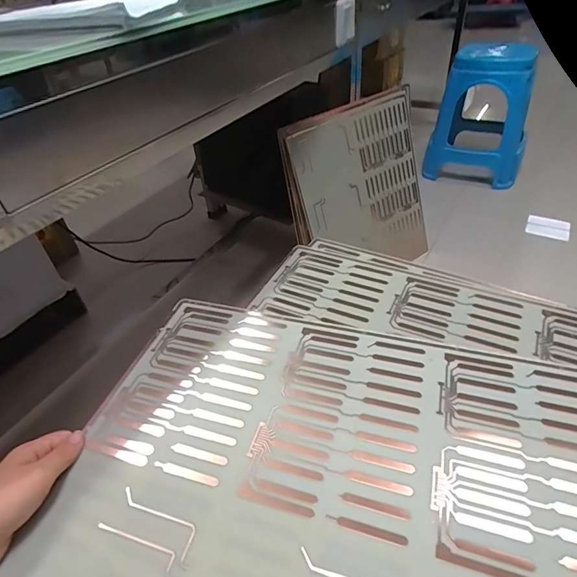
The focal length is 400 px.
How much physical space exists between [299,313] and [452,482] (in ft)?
0.80

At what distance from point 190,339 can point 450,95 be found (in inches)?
59.88

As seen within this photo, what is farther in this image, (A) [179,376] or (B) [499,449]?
(A) [179,376]

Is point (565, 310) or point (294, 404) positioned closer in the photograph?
point (294, 404)

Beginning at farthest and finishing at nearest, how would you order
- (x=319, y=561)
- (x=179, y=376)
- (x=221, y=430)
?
(x=179, y=376) > (x=221, y=430) > (x=319, y=561)

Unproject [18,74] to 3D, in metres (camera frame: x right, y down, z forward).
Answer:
(-0.267, -0.211, 0.397)

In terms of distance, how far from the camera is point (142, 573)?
30.2cm

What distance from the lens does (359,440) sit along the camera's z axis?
1.212 ft

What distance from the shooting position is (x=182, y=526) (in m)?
0.32

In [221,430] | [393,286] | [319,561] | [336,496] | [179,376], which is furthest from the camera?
[393,286]

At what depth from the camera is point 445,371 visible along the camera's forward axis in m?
0.42

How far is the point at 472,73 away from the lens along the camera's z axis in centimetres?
143.6

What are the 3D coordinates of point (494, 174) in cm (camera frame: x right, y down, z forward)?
(83.0, -46.0, 161.7)

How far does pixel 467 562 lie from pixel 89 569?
28.3 cm

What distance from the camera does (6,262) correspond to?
0.85 metres

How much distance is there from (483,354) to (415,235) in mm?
905

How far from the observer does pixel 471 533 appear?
305mm

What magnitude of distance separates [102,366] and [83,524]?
0.62 meters

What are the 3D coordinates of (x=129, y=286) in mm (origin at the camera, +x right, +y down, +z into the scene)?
(-522, -7, 1318)

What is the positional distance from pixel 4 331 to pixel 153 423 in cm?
85.1

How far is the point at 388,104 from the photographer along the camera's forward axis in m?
1.13

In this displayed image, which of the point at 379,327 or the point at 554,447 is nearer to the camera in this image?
the point at 554,447

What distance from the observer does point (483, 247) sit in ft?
4.75
